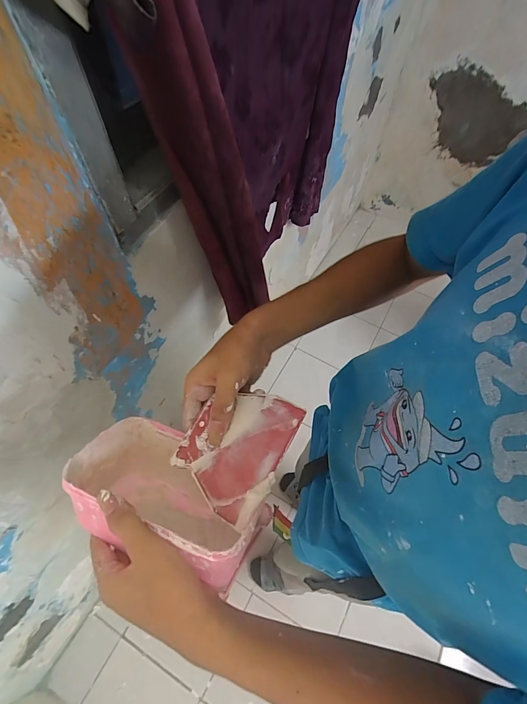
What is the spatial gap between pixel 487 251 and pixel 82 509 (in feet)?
1.34

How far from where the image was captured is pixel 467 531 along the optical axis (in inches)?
8.29

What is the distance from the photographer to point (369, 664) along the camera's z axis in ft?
0.90

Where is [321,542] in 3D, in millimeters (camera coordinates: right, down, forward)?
(74, 244, 436)

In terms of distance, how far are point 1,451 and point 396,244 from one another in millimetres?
593

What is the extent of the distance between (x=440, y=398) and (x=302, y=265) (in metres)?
1.32

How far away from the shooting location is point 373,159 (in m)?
1.80

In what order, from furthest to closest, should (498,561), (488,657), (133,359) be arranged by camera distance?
(133,359) → (488,657) → (498,561)

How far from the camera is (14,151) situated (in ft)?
1.03

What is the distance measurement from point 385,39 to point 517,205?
1337 millimetres

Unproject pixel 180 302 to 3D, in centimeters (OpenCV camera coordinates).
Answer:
(-17.6, -10.4, 72.7)

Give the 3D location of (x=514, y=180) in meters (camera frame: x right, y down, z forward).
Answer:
(0.180, -0.123, 0.245)

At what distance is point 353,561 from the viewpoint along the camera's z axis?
42.4 cm

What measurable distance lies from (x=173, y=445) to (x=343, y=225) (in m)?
1.77

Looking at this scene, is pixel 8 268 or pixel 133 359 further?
pixel 133 359

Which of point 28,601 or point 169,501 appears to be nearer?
point 169,501

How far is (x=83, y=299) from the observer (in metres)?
0.47

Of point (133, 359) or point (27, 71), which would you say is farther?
point (133, 359)

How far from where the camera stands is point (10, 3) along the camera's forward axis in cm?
27.0

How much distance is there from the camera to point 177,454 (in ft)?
1.19

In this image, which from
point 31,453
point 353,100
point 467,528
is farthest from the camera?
point 353,100

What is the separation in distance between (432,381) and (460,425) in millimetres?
38

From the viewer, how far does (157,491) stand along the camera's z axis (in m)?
0.40
